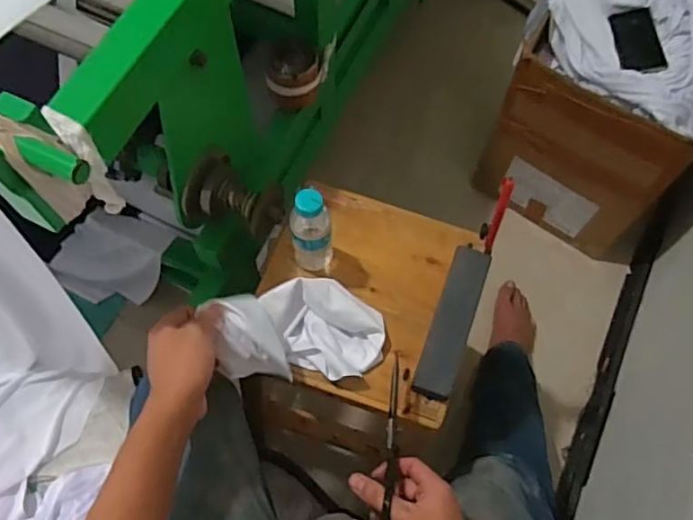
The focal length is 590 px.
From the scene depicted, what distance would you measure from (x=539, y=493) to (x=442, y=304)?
1.005 feet

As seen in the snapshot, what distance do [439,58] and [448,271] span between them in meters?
1.341

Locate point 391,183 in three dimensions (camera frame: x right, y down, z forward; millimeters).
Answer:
(167, -277, 2186)

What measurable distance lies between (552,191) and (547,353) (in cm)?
43.7

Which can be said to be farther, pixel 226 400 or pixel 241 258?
pixel 241 258

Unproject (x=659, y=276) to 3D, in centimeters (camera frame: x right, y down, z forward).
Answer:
(69.8, 3.8, 129.0)

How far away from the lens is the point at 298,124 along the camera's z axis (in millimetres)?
980

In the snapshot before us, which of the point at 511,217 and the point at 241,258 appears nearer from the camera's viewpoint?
the point at 241,258

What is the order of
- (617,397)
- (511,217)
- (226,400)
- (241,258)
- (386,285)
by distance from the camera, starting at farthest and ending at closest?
(511,217), (617,397), (241,258), (386,285), (226,400)

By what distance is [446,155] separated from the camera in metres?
2.110

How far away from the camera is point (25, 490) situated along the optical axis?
1.096m

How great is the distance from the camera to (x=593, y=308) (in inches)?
56.04

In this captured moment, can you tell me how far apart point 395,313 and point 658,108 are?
657 millimetres

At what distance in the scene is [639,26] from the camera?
113.5 centimetres

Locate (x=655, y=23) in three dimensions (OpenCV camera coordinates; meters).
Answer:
(0.589, -0.448, 1.132)

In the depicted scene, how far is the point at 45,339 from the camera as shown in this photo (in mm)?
1150

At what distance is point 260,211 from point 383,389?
11.25 inches

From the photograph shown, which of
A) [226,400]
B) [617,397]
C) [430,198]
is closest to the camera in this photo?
[226,400]

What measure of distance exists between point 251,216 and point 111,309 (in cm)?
63.0

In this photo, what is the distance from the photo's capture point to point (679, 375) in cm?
99.7

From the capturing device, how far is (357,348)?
73.2cm

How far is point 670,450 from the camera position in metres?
0.857

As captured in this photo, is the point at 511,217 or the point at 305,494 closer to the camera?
the point at 305,494
